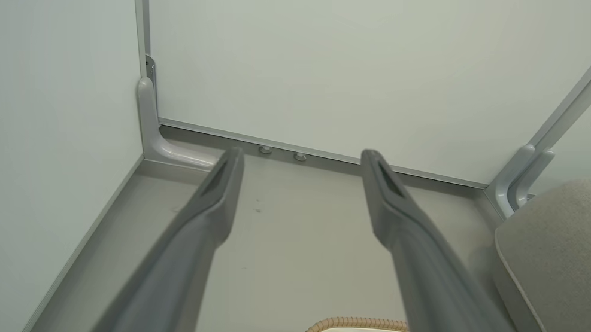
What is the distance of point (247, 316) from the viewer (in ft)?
1.721

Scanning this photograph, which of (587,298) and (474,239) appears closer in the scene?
(587,298)

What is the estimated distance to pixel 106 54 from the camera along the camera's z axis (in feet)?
1.296

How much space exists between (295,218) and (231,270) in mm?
195

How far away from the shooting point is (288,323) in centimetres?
53.4

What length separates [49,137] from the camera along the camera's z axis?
32.7 cm

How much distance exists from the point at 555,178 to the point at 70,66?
116.9 centimetres

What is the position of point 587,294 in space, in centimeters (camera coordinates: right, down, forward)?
(45.2, 20.0, 44.2)

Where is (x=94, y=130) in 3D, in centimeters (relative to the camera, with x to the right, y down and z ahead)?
(-29.4, -5.2, 41.5)

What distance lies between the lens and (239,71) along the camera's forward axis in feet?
2.090

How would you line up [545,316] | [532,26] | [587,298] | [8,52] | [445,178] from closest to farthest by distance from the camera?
[8,52]
[587,298]
[545,316]
[532,26]
[445,178]

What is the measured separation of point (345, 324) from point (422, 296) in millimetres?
382

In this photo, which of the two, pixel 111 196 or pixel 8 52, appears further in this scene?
pixel 111 196

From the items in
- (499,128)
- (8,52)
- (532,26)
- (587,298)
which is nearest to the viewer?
(8,52)

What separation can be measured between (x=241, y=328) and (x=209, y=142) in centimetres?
48.3

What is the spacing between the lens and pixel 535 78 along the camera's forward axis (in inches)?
25.17

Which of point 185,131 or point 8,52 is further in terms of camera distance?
point 185,131

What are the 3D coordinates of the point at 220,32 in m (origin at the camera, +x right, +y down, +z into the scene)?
(-0.154, -0.279, 0.579)

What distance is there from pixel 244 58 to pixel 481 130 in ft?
2.025

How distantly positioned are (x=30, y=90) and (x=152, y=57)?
37.5cm

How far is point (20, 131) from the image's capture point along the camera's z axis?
0.923 ft

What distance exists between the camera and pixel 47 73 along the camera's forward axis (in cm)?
29.6

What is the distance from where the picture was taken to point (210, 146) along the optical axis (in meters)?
0.809
